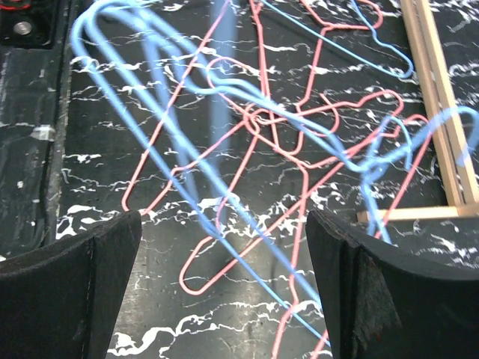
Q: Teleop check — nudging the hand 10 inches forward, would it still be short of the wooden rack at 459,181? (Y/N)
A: N.
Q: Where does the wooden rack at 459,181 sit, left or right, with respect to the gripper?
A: Right.
